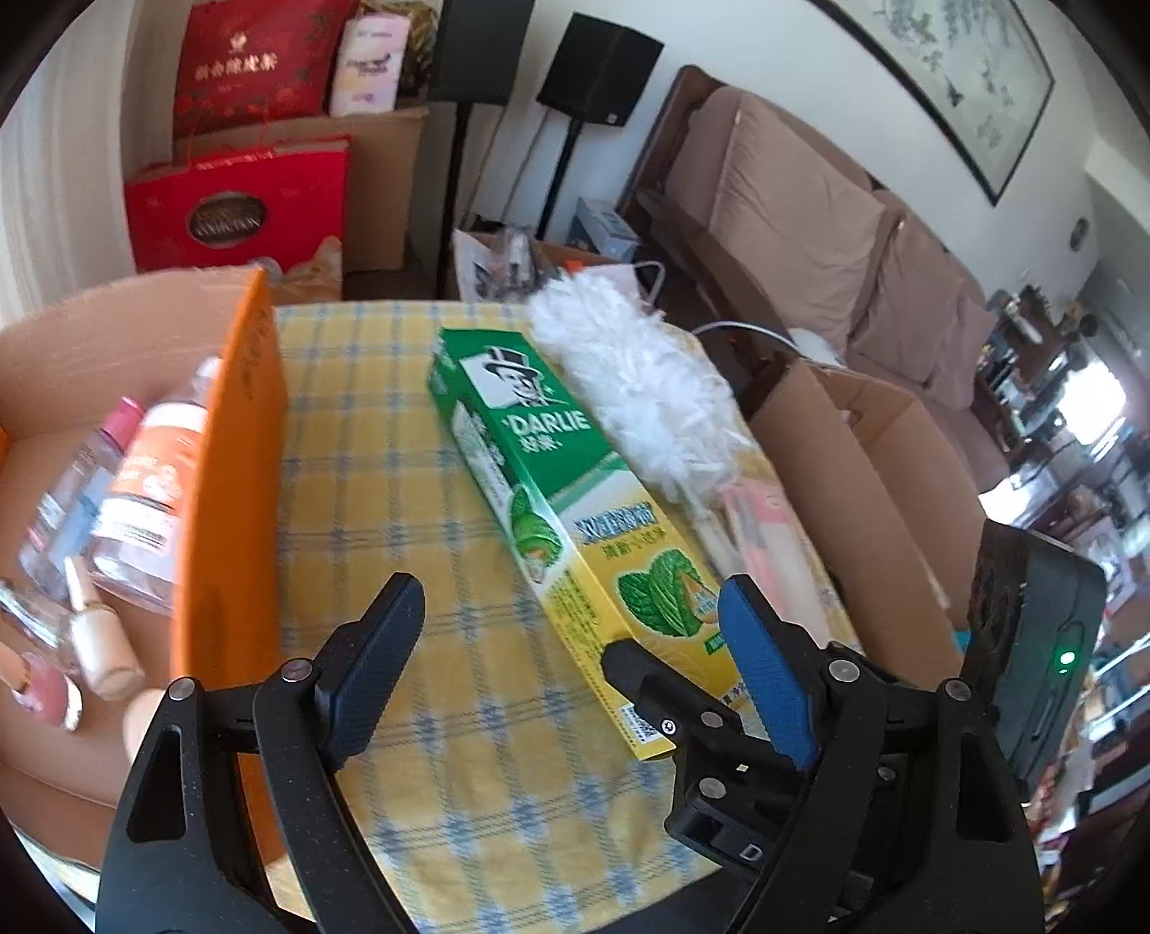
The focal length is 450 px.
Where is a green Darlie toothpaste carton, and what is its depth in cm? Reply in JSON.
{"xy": [604, 562], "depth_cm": 16.8}
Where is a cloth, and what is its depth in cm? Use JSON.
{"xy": [501, 802], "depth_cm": 14.3}
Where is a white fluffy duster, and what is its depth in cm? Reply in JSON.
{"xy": [665, 407], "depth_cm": 22.4}
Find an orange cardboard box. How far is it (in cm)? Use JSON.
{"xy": [213, 319], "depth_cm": 17.1}
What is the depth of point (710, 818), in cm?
7.7
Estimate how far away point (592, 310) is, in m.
0.279
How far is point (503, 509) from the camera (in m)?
0.201
